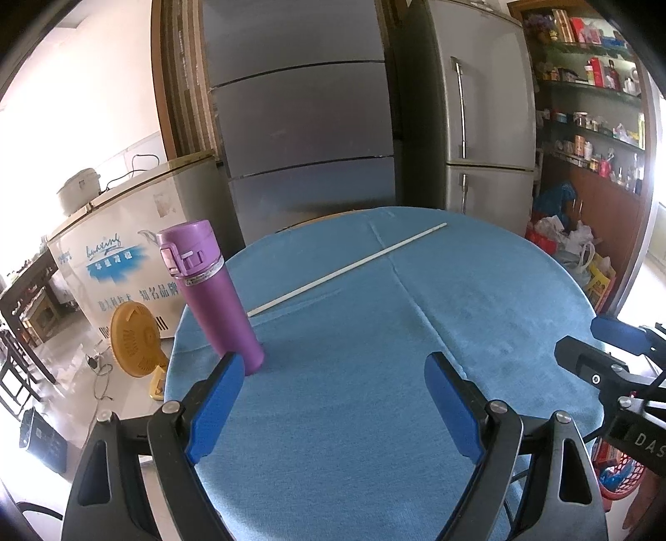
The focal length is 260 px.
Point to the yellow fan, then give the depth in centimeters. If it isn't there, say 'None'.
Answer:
(x=133, y=337), 81.1 centimeters
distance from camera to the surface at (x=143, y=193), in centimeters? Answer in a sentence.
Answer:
The camera's distance to the surface at (x=143, y=193) comes out to 75.1 centimeters.
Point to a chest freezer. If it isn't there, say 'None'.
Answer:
(x=137, y=232)
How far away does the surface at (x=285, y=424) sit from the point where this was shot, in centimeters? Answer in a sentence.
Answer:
Measured from the camera, the surface at (x=285, y=424) is 26.8 centimeters away.
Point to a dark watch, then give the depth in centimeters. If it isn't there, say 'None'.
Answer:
None
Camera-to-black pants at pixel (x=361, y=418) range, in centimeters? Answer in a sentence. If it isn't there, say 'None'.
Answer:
None
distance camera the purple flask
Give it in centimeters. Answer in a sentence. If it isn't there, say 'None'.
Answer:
The distance from the camera to the purple flask is 25.5 centimeters.
